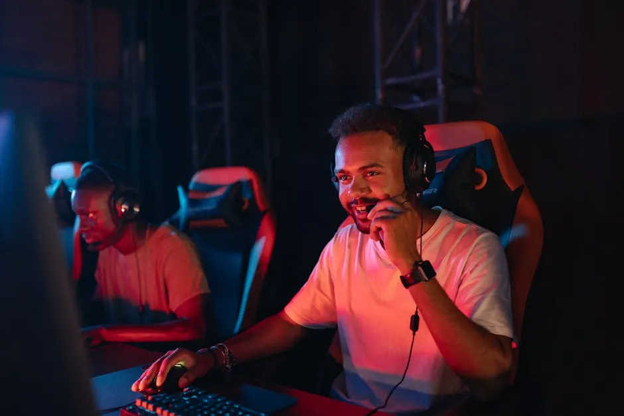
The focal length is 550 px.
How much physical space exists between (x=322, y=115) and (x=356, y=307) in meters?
3.03

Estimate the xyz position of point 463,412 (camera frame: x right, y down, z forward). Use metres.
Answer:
(0.27, 0.37, 1.00)

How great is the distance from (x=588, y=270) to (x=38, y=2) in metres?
3.78

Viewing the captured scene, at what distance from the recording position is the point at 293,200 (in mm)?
2508

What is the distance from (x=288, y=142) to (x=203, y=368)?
11.0 feet

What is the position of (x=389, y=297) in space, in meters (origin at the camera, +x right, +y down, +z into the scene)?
(0.18, 0.21, 1.27)

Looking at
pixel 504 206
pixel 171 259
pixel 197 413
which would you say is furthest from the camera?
pixel 171 259

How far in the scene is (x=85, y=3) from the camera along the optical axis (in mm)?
3908

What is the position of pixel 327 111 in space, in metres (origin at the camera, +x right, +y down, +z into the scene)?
(0.12, -0.73, 4.18)

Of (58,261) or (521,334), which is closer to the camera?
(58,261)

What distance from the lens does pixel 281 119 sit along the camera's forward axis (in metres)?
4.35

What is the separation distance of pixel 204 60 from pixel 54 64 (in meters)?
1.04

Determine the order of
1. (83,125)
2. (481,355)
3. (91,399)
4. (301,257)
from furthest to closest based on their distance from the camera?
(83,125) > (301,257) > (481,355) > (91,399)

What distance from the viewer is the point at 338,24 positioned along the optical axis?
13.6 ft

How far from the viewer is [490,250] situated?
116 cm

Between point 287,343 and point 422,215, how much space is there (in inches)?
18.5

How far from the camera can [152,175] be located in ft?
12.8

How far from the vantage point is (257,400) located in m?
0.97

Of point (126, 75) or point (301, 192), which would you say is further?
point (126, 75)

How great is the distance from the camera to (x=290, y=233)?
2.46 m

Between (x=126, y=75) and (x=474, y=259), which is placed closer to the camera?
(x=474, y=259)

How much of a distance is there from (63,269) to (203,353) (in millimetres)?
850

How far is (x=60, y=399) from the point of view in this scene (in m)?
0.33
